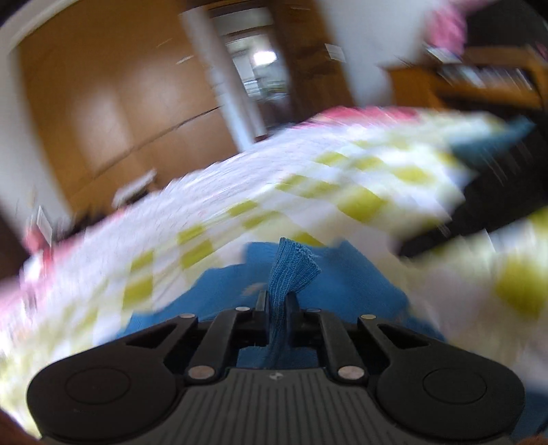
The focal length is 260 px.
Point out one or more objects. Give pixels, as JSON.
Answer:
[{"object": "sweater", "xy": [291, 270]}]

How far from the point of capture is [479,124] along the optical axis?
1.649ft

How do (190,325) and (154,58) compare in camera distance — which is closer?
(190,325)

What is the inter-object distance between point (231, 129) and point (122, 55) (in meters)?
1.230

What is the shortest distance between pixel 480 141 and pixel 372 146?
0.268 meters

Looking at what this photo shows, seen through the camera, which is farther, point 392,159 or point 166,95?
point 166,95

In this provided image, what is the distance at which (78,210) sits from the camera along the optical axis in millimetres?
1784

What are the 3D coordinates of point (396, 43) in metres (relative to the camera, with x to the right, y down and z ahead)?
(0.942, -1.510, 1.388)

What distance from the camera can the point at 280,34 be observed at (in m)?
2.334

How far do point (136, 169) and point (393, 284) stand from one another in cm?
217.9

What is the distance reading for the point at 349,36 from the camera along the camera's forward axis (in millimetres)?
1713

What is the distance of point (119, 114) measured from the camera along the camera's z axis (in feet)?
5.366

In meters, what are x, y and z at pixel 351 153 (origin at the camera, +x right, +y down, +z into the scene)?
(0.171, -0.188, 0.529)

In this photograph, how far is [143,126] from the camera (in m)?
1.759

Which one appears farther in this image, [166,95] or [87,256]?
[166,95]

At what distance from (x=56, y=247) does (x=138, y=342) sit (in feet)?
4.858

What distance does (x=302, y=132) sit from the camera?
0.992 m

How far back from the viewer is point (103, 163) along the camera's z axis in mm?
1733
